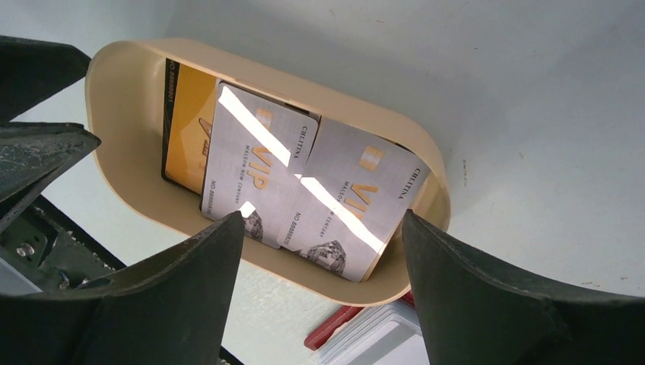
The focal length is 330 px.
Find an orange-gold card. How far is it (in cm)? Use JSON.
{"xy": [191, 91], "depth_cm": 17.4}
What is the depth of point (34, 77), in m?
0.151
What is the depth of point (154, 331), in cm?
7.1
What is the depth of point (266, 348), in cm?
29.5
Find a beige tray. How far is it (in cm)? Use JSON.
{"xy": [124, 81], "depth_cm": 17.4}
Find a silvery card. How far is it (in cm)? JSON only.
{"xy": [262, 133], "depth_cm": 16.5}
